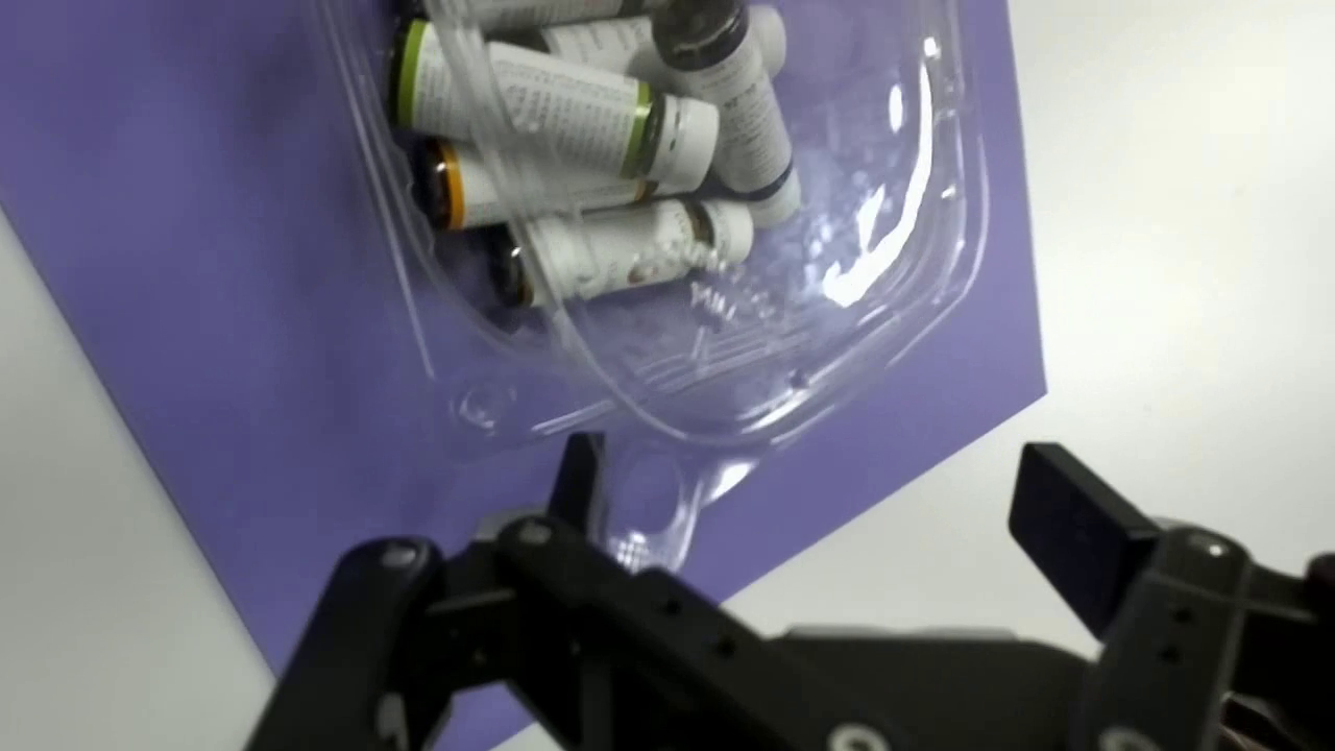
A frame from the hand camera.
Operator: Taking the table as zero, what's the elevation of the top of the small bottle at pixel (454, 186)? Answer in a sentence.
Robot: The top of the small bottle at pixel (454, 186) is 3.4 centimeters above the table.
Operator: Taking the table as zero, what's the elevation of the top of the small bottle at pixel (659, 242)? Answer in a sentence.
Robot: Measured up from the table, the highest point of the small bottle at pixel (659, 242) is at 2.7 centimeters.
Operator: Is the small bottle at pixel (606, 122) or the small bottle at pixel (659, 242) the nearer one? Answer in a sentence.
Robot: In the depth comparison of the small bottle at pixel (606, 122) and the small bottle at pixel (659, 242), the closer one is the small bottle at pixel (606, 122).
